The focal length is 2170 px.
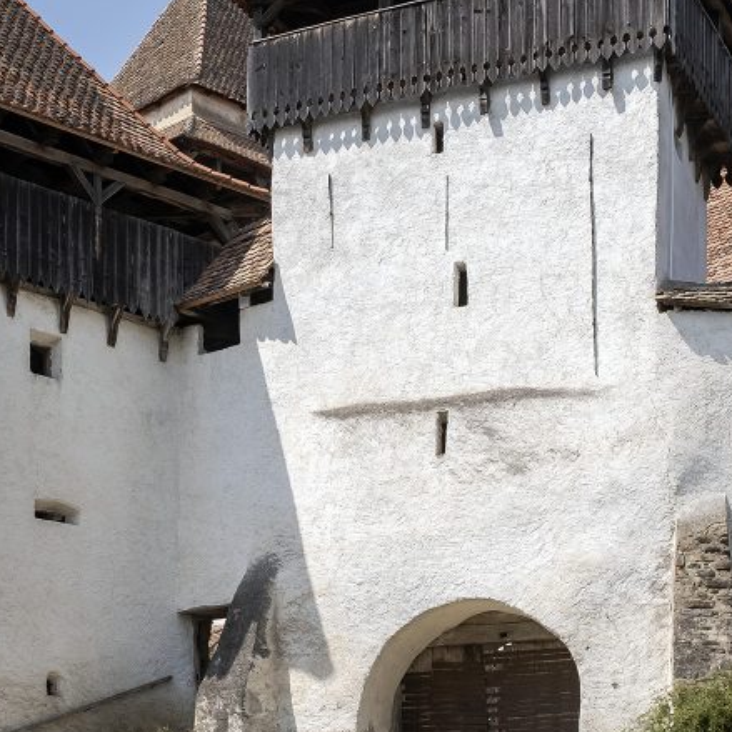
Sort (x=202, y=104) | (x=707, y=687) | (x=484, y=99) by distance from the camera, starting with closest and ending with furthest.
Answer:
(x=707, y=687)
(x=484, y=99)
(x=202, y=104)

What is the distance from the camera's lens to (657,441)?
2331cm

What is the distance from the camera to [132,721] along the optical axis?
1018 inches

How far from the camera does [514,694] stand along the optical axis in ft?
82.4

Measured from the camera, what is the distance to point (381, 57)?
25.9 meters

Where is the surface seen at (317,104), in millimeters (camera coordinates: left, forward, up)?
(582, 26222, 3167)

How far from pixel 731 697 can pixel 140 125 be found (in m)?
11.1

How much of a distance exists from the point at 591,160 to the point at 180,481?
6577 millimetres

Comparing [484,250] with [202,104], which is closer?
[484,250]

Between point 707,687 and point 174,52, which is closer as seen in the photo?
point 707,687

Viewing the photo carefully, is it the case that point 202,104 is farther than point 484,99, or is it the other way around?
point 202,104

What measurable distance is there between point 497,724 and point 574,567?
8.61 ft

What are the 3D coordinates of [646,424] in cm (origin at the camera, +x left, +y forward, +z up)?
(-298, 2344, -62)

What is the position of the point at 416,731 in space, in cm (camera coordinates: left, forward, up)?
(-58, 2555, -425)

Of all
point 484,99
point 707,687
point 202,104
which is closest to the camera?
point 707,687

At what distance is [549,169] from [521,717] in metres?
6.24

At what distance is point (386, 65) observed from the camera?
25830 millimetres

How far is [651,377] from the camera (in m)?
23.5

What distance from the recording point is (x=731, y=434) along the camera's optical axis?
75.7ft

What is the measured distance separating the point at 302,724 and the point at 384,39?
8100mm

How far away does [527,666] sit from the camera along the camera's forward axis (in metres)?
25.1

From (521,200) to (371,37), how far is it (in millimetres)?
2896

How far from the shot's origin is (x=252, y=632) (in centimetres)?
2491
